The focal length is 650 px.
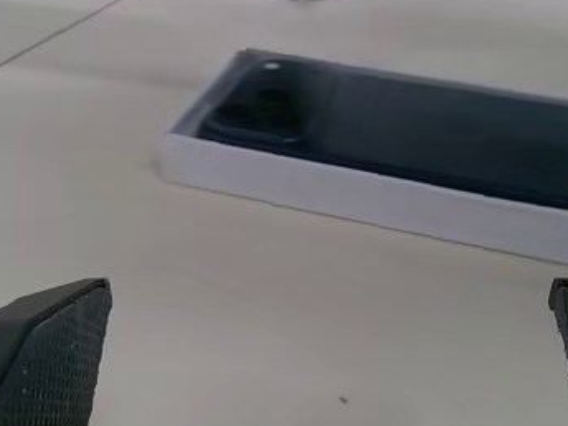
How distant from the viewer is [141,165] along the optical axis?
270mm

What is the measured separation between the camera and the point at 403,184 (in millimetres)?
222

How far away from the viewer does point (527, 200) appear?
225 mm

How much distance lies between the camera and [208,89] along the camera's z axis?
0.879 ft

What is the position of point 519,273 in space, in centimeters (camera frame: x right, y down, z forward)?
(8.2, 2.1, 22.7)

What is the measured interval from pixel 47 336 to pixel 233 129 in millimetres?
177

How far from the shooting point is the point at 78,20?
0.400 m

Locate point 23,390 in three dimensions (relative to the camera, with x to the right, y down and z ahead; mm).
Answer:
(-28, 19, 69)

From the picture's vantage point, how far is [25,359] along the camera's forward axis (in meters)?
0.070

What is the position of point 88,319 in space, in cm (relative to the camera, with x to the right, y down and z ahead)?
(-2.8, 1.6, 9.3)

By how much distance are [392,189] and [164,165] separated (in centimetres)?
8.8

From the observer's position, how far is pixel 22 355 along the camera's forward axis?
0.070 meters

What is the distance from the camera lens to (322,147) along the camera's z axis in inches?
9.41

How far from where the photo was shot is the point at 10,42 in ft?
1.196
